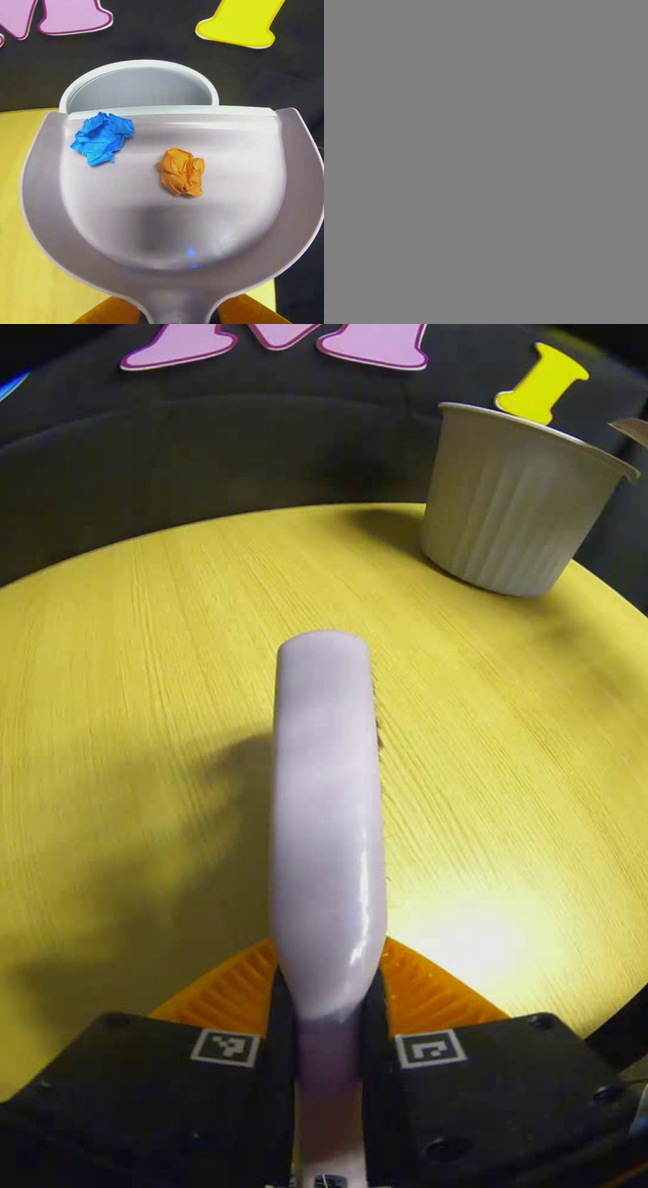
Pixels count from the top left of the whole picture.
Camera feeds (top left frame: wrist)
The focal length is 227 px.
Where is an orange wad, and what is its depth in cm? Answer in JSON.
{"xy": [181, 171], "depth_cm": 16.5}
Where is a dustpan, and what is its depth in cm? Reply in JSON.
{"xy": [177, 234], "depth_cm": 15.9}
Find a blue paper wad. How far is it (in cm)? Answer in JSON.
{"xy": [102, 138], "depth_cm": 17.0}
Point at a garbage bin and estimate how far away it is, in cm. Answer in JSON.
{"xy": [138, 87], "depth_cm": 38.0}
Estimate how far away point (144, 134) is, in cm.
17.6
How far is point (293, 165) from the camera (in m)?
0.160
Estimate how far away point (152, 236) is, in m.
0.158
